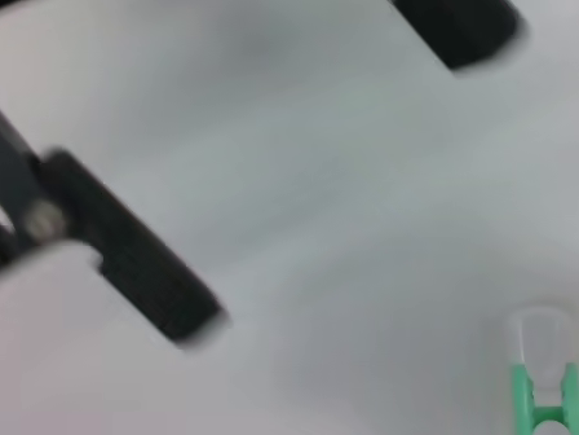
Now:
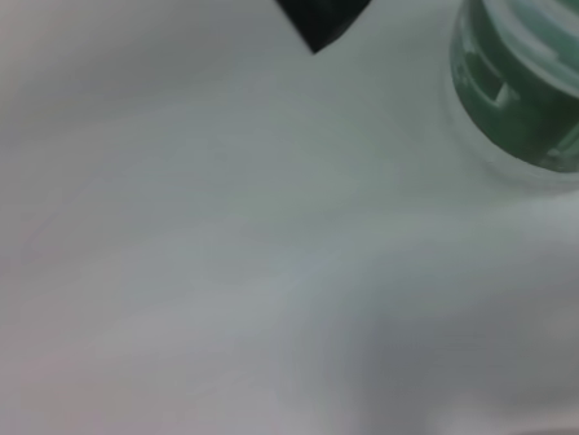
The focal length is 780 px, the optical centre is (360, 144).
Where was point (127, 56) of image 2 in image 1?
[300, 100]
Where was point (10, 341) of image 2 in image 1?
[244, 417]
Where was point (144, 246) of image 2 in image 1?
[360, 298]
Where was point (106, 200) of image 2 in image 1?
[311, 255]
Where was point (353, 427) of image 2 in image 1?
out of view
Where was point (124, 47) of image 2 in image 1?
[295, 91]
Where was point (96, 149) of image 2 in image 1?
[289, 203]
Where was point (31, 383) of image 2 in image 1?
out of view
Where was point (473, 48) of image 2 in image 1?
out of view
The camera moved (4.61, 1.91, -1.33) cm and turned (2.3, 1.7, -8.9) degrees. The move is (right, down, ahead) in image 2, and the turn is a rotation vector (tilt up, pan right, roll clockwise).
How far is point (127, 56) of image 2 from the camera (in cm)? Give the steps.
Same point in image 1: (300, 100)
Lens distortion: small
Corrected for the turn = (300, 100) rotated by (-2.3, -1.7, 8.9) degrees = (282, 121)
Disparity in x = 282 − 127 = 155 px
Pixels from centre = 282 − 360 = -78 px
Depth = (focal length × move right − pixels from centre × move ahead) / disparity = (780 × 4.61 − (-78) × (-1.33)) / 155 = (3595.8 − 103.74) / 155 = 3492.06 / 155 = 22.5 cm
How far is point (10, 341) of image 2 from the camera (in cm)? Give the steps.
Same point in image 1: (244, 417)
Lens distortion: small
Corrected for the turn = (244, 417) rotated by (-2.3, -1.7, 8.9) degrees = (174, 431)
Disparity in x = 174 − 10 = 164 px
Pixels from centre = 174 − 360 = -186 px
Depth = (focal length × move right − pixels from centre × move ahead) / disparity = (780 × 4.61 − (-186) × (-1.33)) / 164 = (3595.8 − 247.38) / 164 = 3348.42 / 164 = 20.4 cm
